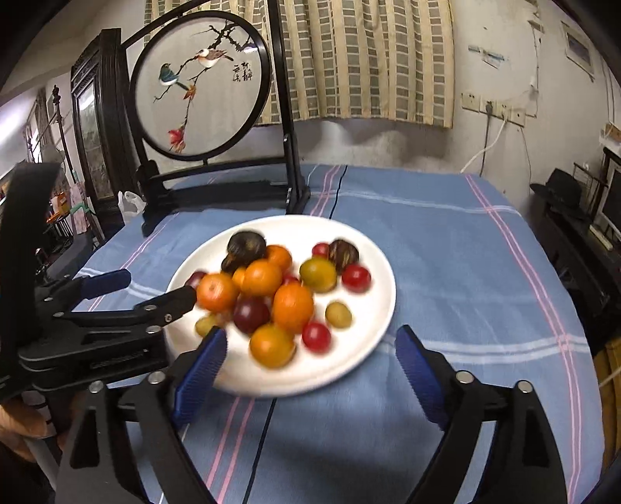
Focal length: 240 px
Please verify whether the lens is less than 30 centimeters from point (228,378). Yes.
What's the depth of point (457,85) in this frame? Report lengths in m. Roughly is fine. 0.64 meters.
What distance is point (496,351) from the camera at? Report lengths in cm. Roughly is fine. 18 centimeters.
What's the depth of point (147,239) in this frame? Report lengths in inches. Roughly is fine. 16 inches.
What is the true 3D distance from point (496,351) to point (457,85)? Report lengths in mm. 1034 millimeters.
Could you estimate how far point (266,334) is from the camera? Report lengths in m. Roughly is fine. 0.19 meters.
